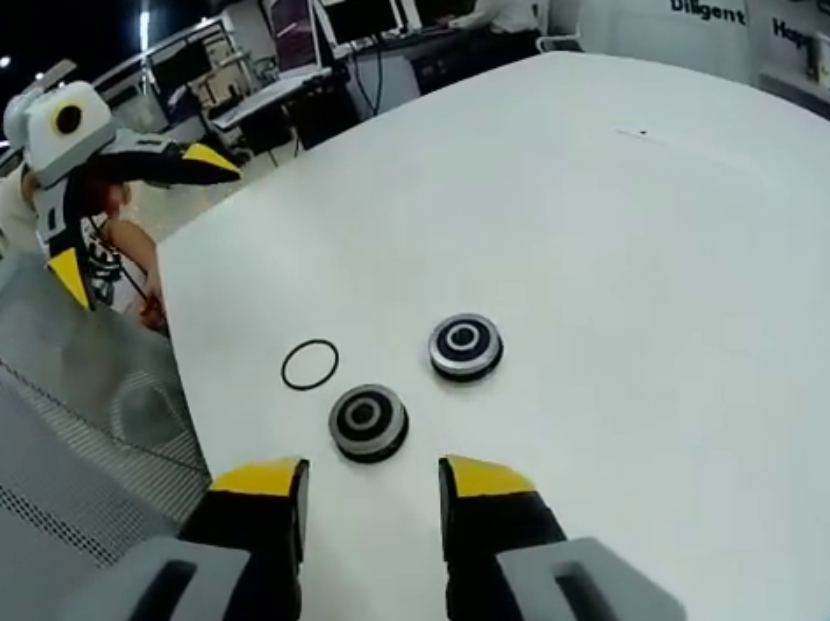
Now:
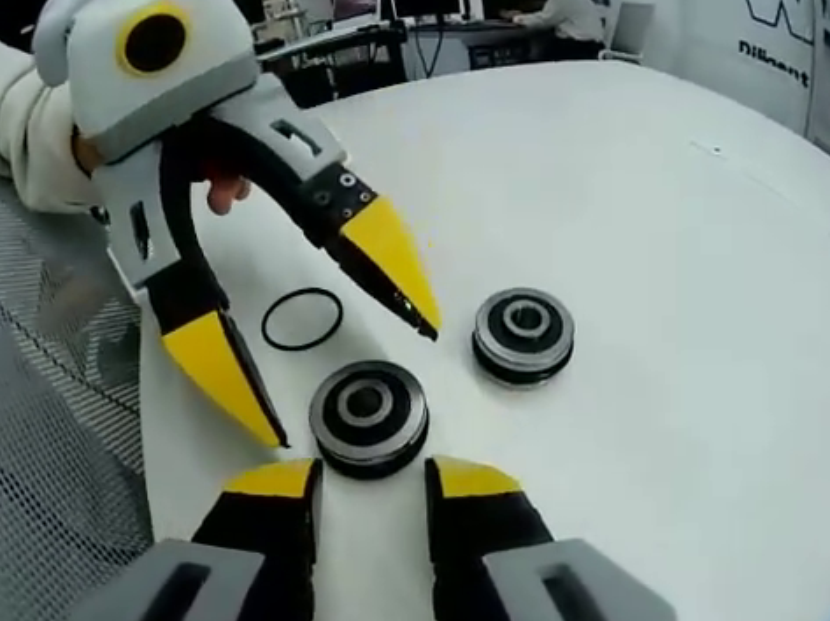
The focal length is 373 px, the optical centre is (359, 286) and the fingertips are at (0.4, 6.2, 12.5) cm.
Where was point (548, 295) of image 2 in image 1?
[478, 316]
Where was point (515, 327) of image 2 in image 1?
[455, 345]
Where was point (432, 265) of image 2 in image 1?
[396, 305]
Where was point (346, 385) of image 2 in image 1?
[349, 404]
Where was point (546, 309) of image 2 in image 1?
[477, 327]
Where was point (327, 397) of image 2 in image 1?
[338, 414]
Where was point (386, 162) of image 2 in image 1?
[348, 210]
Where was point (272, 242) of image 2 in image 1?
[274, 307]
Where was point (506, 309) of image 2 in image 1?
[448, 334]
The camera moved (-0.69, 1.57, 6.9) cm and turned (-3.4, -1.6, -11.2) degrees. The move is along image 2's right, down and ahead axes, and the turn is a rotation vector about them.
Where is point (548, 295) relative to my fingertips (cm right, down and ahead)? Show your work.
Match in image 1: (478, 316)
Lens distortion: too large to triangulate
Depth by eye: about 14.4 cm
Right of the camera: about 8.0 cm
Down from the camera: about 0.4 cm
From the fingertips = (right, down, depth) - fingertips = (8.0, 0.4, 14.4) - (0.4, 6.2, 12.5) = (7.6, -5.8, 1.9) cm
Between the fingers? no
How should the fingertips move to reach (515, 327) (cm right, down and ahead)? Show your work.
Match in image 1: (455, 345)
Lens distortion: too large to triangulate
Depth by eye: about 13.3 cm
Right of the camera: about 5.9 cm
Down from the camera: about 1.6 cm
From the fingertips = (right, down, depth) - fingertips = (5.9, 1.6, 13.3) - (0.4, 6.2, 12.5) = (5.5, -4.6, 0.8) cm
Between the fingers? no
